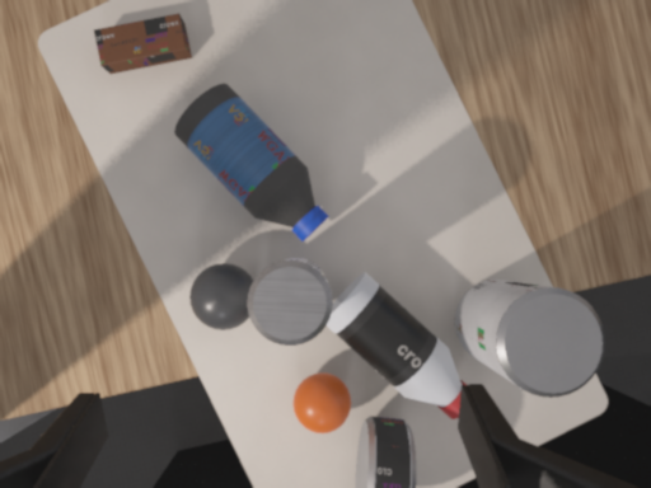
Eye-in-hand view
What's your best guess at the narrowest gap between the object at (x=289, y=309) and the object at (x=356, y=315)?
6 millimeters

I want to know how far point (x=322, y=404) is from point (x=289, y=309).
123 millimeters

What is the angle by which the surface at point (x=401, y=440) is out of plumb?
32 deg

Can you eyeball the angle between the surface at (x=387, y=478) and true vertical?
71 deg

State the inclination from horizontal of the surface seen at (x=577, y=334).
0 deg

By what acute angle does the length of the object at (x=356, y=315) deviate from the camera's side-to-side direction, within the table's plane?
42 deg

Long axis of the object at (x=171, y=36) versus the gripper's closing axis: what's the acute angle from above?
11 deg

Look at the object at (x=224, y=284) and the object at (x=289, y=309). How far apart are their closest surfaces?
5 millimeters

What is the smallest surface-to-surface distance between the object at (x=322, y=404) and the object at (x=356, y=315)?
26 millimeters

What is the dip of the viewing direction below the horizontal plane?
88 deg

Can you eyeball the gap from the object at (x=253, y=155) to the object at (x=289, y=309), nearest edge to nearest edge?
14 millimeters

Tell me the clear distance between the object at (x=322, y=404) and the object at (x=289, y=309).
45 millimeters

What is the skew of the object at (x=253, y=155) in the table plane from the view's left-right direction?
46 deg

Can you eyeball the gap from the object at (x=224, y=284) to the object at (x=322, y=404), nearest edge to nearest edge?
68 millimeters

